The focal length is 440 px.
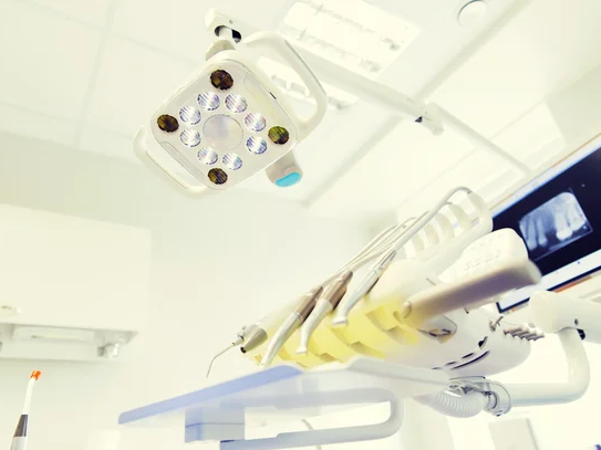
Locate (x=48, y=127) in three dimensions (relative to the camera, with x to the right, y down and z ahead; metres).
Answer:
(-1.18, -0.46, 2.04)

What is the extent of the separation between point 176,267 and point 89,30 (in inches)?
43.1

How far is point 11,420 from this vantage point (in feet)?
5.20

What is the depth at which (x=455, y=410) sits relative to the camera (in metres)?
0.65

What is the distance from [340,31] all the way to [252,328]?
139 cm

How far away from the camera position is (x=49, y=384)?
170 centimetres

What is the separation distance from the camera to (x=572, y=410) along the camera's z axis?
1.74 meters

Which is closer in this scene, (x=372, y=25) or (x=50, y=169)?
(x=372, y=25)

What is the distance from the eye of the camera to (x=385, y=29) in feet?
5.64

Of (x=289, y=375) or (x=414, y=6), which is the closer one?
(x=289, y=375)

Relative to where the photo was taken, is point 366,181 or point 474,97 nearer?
point 474,97

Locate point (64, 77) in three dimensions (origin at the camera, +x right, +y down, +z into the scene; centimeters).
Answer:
(-97, -61, 180)

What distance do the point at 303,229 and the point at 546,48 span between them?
155cm

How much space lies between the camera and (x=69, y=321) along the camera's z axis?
1.53 m

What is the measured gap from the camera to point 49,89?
185cm

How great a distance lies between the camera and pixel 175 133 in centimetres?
75

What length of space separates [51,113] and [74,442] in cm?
139

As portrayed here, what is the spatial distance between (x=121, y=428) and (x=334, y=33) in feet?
5.86

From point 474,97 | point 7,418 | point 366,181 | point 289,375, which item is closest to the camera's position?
point 289,375

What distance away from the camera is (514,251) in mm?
652

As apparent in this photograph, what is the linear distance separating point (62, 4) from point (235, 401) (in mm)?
1597

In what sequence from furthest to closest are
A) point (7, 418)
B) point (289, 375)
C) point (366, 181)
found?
point (366, 181), point (7, 418), point (289, 375)

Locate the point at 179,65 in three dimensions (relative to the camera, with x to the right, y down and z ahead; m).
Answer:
(-0.49, -0.65, 1.78)
